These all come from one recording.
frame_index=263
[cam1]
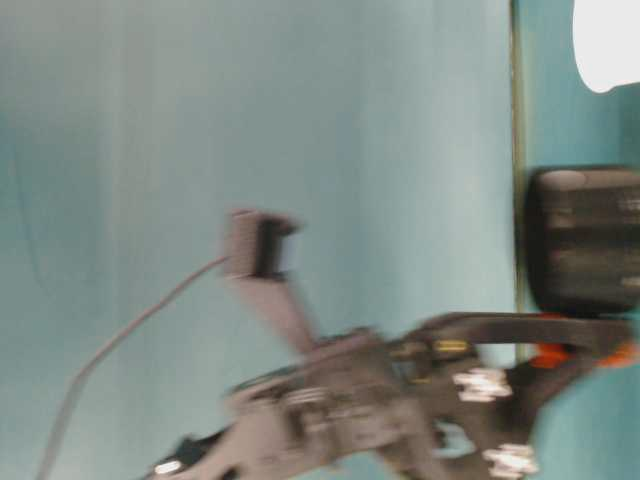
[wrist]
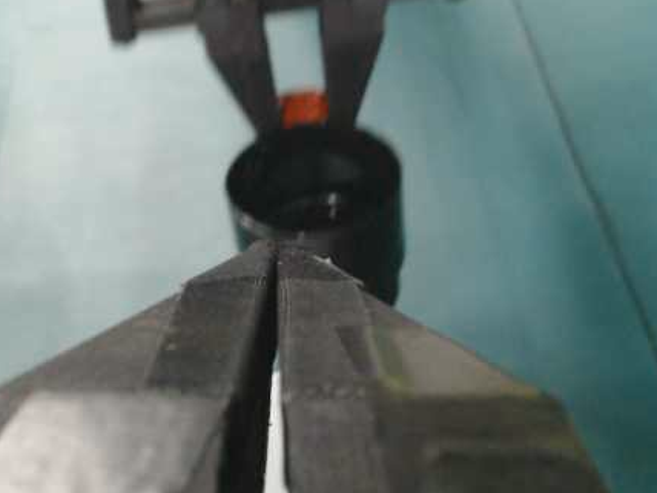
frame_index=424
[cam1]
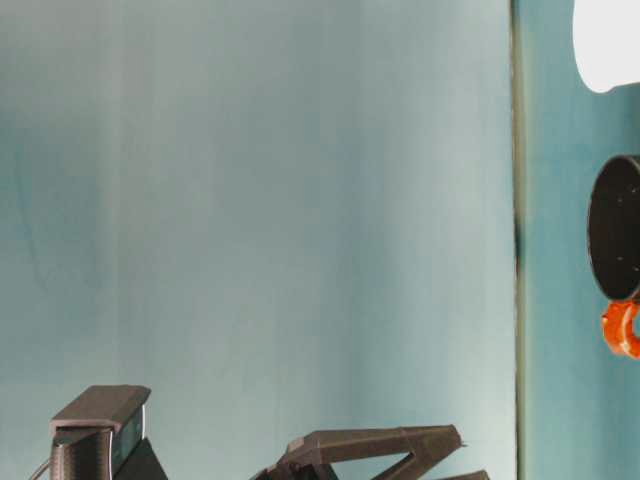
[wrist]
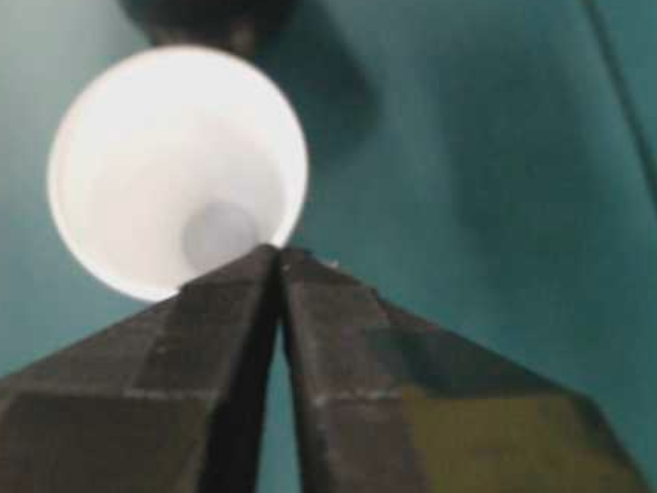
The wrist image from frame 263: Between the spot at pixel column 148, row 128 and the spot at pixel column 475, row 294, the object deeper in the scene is the spot at pixel column 148, row 128.
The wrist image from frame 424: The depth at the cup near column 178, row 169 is 13.8 inches.
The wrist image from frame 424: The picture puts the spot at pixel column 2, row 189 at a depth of 14.7 inches.
